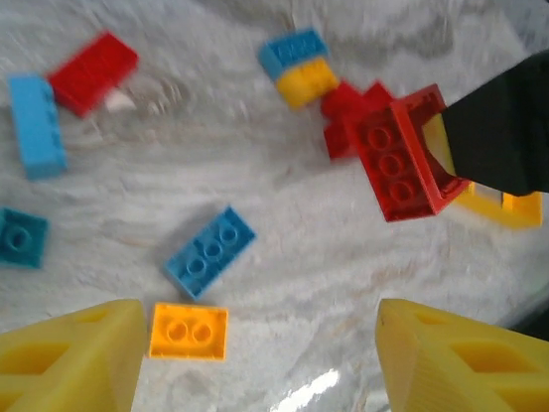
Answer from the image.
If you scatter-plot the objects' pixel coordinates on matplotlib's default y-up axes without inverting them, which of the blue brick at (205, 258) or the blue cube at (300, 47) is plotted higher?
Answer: the blue brick
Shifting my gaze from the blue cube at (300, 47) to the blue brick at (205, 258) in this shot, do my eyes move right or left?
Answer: left
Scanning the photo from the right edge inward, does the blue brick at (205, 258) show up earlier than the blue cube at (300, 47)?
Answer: no
